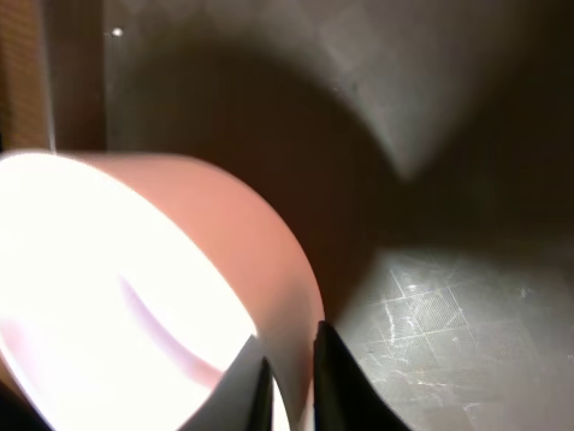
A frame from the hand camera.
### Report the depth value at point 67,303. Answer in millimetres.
Approx. 141 millimetres

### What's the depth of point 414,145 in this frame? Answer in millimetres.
Approx. 95 millimetres

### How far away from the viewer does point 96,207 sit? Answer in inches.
Approx. 5.0 inches

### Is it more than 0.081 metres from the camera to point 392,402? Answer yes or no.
Yes

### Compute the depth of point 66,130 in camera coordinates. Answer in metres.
Approx. 0.156 metres

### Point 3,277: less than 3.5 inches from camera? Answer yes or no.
No

